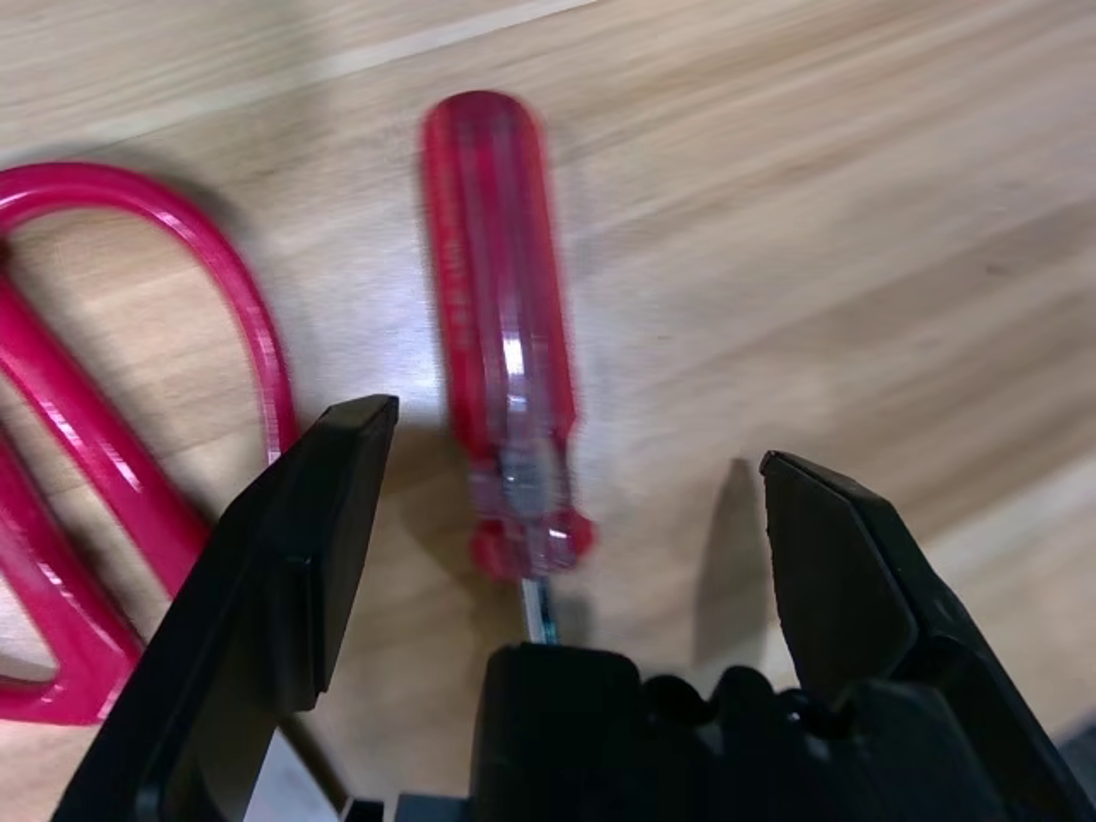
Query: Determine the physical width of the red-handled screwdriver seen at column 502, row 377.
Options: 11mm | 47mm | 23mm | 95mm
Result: 23mm
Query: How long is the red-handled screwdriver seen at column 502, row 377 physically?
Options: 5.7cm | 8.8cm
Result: 8.8cm
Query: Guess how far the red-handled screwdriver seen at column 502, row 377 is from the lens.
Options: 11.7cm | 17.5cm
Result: 11.7cm
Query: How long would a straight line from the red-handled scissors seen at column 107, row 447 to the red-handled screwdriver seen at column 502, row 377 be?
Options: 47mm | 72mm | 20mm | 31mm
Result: 72mm
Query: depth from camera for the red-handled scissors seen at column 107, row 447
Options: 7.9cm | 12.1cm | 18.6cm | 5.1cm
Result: 12.1cm
